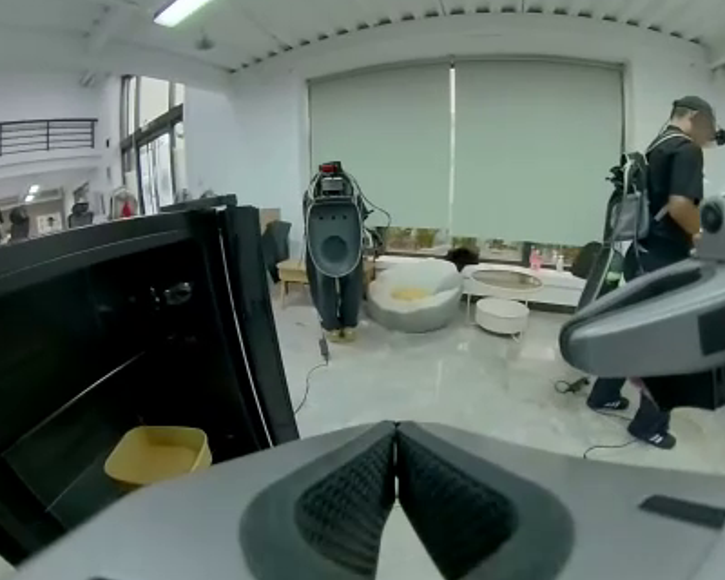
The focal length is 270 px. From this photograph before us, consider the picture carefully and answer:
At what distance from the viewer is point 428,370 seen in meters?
1.72

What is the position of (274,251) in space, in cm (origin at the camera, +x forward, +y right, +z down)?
(303.1, -99.6, -44.0)

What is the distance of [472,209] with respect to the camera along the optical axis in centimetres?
268.1

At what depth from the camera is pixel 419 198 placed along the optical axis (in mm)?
2864

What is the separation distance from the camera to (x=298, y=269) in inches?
108.58

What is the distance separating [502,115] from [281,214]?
280.9 cm

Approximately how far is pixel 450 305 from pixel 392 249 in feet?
4.01

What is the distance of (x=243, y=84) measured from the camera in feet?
10.15

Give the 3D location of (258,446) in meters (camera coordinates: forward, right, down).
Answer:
(0.445, -0.192, 0.283)

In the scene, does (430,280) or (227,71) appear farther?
(227,71)

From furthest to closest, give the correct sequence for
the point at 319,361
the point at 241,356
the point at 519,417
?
1. the point at 319,361
2. the point at 519,417
3. the point at 241,356

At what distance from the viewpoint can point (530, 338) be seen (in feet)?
6.54

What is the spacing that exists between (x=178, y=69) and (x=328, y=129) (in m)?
2.02

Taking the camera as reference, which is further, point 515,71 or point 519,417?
point 515,71

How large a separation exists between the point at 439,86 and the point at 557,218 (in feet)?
6.05

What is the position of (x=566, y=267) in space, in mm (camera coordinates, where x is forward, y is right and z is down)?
(2490, 2181, -247)

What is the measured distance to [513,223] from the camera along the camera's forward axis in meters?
2.56

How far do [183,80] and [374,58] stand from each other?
7.615ft

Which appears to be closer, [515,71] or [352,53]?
[515,71]

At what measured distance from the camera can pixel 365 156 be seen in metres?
2.95

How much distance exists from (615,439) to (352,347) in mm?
1758

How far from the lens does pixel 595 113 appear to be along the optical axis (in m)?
1.85

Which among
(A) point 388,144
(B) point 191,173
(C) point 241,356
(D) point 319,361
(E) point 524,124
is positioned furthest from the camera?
(B) point 191,173
